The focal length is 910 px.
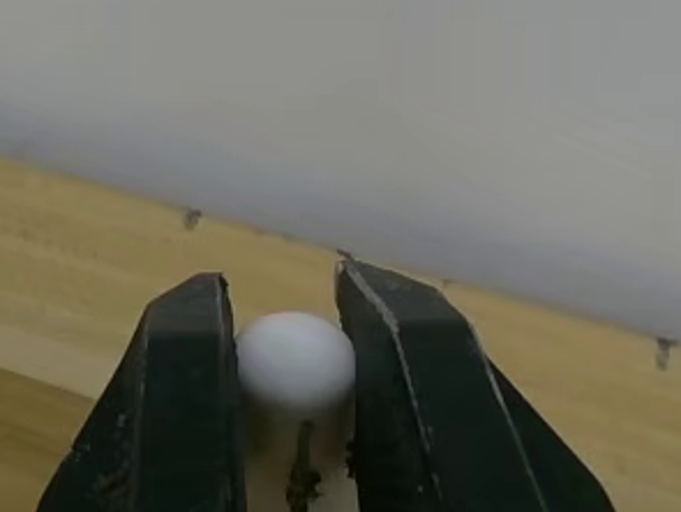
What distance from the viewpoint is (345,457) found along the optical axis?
90 mm

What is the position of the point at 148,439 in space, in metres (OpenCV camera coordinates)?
(-0.014, 0.014, 0.066)

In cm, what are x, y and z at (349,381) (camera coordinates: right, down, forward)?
(0.1, 1.2, 8.6)

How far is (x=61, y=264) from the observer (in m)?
0.223

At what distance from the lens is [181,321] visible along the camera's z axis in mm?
80

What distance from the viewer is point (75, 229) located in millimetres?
235

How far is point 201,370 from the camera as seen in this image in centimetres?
7.3

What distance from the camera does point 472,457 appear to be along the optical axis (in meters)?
0.068

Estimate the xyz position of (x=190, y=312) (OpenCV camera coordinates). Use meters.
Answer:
(-0.014, 0.005, 0.082)

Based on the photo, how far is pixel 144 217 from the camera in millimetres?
246

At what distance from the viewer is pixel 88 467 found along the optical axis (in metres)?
0.069

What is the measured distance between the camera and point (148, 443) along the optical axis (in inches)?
2.59

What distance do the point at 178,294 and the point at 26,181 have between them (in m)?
0.176
